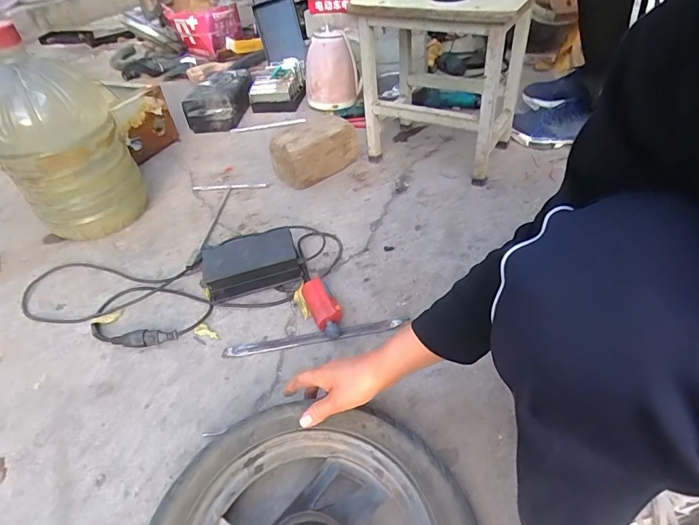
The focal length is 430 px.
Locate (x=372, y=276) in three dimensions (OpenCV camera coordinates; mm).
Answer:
(43, 26, 783)

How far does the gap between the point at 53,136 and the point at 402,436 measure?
766mm

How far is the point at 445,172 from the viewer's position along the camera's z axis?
1.007 m

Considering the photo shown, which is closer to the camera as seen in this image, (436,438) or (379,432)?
(379,432)

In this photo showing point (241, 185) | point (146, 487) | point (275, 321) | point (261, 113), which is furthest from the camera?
point (261, 113)

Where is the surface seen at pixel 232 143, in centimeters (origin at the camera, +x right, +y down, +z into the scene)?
(-32.3, -33.0, 118.0)

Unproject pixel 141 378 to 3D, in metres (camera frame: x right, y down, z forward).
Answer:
(-0.319, 0.178, 0.653)

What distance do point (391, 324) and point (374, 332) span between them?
31 mm

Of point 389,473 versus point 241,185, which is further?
point 241,185

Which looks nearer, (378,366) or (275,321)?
(378,366)

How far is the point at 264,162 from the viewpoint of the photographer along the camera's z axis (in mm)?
1076

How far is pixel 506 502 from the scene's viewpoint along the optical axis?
1.679 feet

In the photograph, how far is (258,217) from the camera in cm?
93.4

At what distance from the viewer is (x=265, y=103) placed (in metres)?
1.277

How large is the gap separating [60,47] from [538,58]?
1933 mm

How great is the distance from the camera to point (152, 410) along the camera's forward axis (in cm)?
61.8

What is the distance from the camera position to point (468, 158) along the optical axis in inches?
40.47

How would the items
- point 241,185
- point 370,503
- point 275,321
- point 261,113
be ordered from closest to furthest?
point 370,503, point 275,321, point 241,185, point 261,113

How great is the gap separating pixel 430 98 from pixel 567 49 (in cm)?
45.3

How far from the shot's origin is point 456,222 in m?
0.879

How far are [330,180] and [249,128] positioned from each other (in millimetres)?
377

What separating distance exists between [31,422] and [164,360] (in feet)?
0.623

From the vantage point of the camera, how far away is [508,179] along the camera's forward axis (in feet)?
3.146
